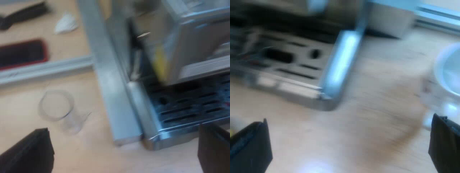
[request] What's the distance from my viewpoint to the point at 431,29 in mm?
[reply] Around 425 mm.
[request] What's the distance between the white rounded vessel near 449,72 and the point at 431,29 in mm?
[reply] It's about 100 mm.
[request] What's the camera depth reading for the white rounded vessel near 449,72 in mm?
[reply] I'd estimate 375 mm.
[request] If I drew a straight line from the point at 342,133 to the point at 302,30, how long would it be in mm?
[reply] Estimated: 184 mm.
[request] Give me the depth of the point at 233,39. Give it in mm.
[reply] Its depth is about 369 mm.
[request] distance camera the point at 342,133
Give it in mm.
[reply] Close to 369 mm.
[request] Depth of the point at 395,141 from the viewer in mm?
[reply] About 361 mm.
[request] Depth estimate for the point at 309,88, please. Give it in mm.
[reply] The depth is 333 mm.
